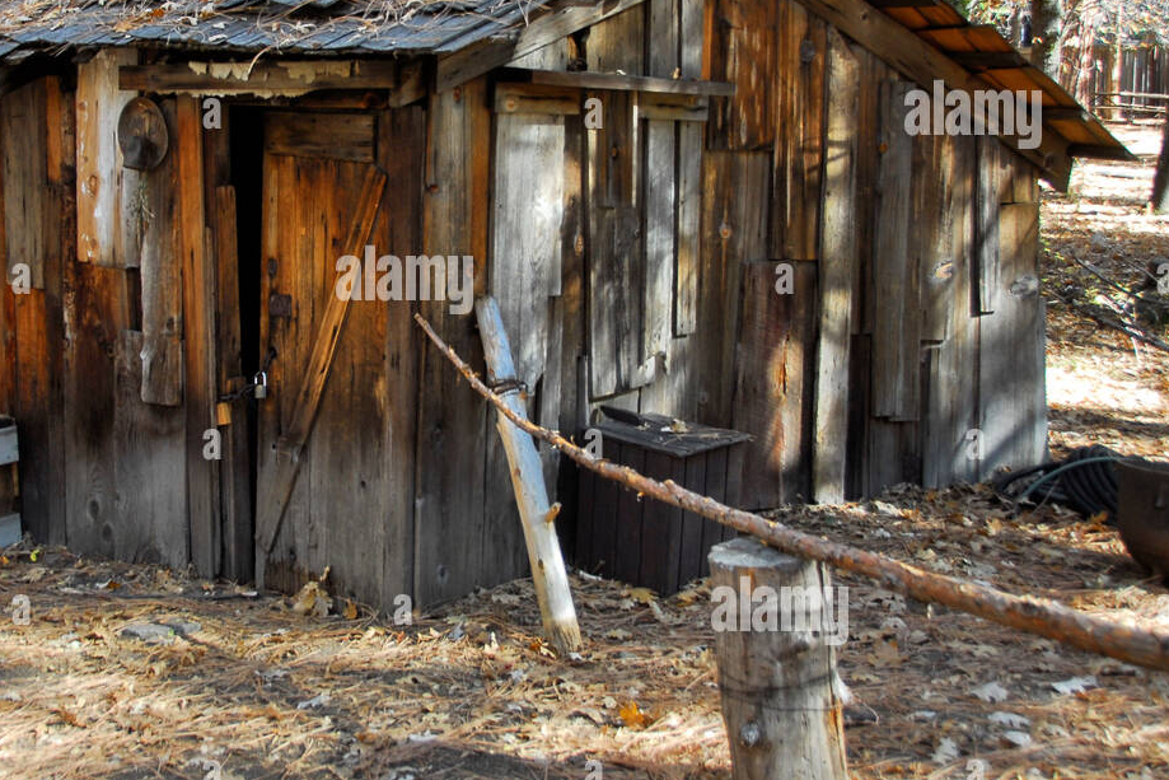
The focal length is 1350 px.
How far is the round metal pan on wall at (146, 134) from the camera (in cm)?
700.8
